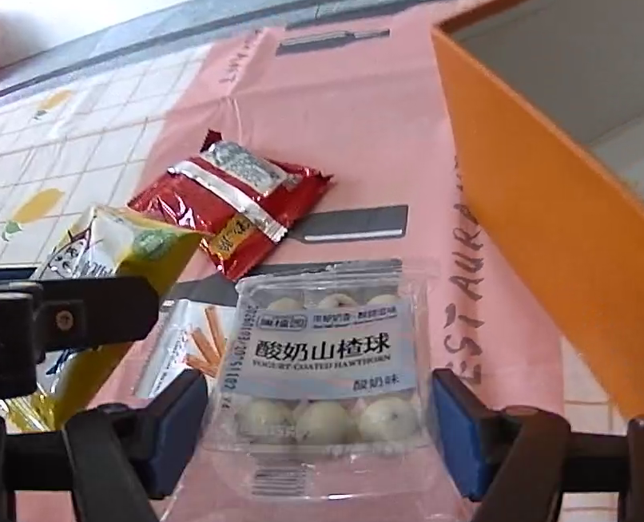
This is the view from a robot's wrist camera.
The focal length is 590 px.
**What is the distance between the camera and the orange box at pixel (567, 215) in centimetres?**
20.0 centimetres.

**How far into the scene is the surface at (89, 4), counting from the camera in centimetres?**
176.0 centimetres.

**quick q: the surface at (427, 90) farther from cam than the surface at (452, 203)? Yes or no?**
Yes.

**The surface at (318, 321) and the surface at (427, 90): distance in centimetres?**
29.0 centimetres.

